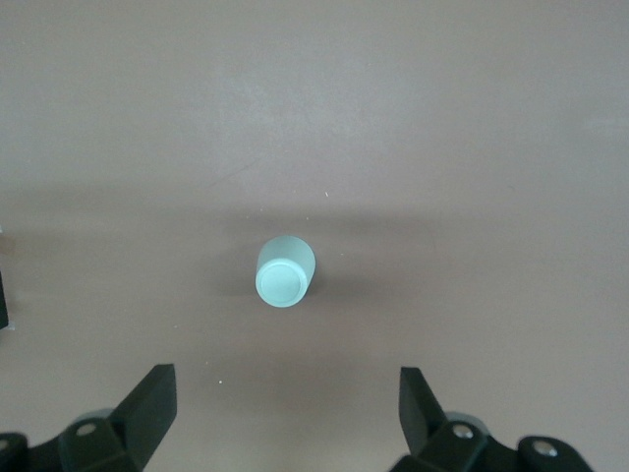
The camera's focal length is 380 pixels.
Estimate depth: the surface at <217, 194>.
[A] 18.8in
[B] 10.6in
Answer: A
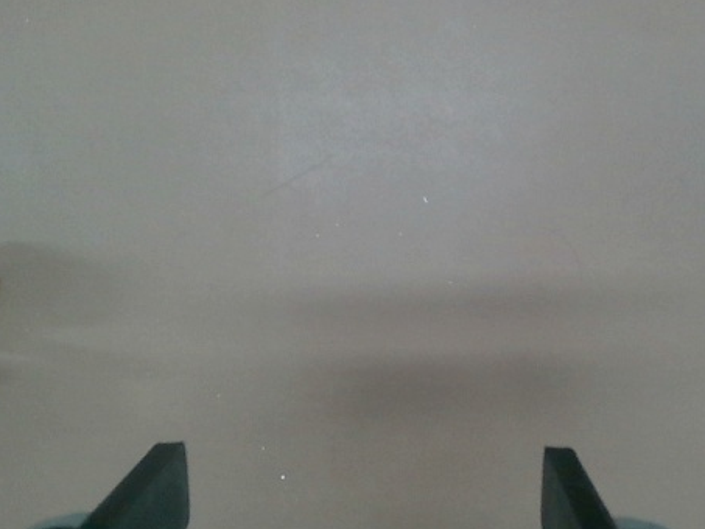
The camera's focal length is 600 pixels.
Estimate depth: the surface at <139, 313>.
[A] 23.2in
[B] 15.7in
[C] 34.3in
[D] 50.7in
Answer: A
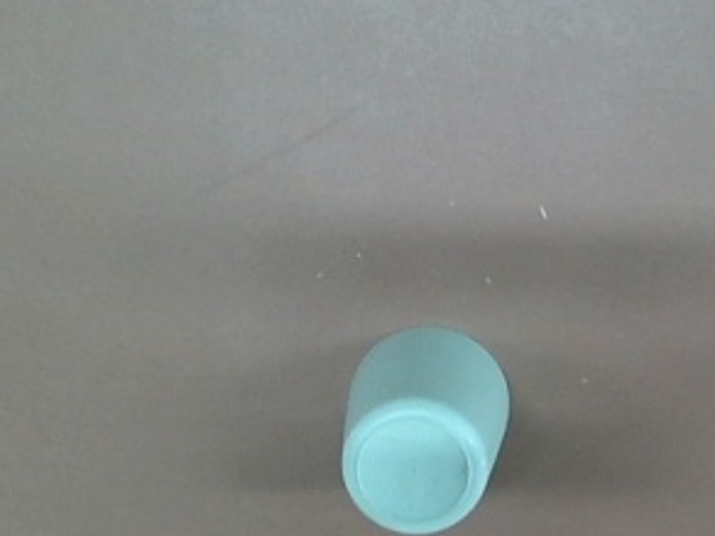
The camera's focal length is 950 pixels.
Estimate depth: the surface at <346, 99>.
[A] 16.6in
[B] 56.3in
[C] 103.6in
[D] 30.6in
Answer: A
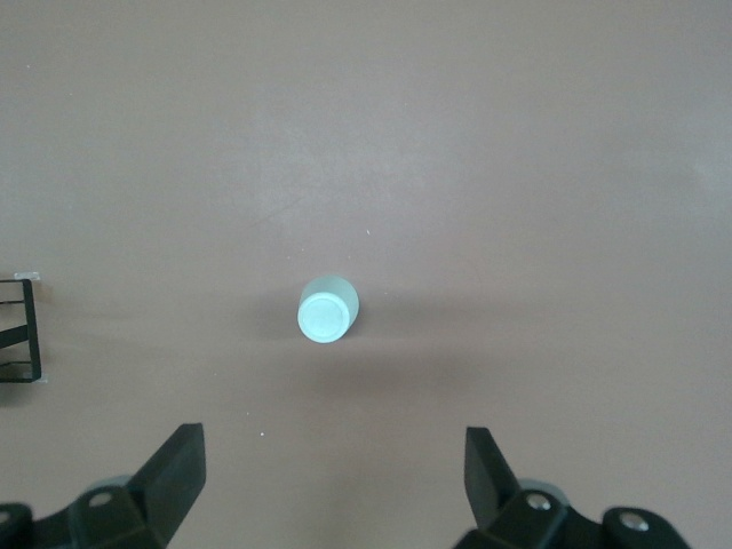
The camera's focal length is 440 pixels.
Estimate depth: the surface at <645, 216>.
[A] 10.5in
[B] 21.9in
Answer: B
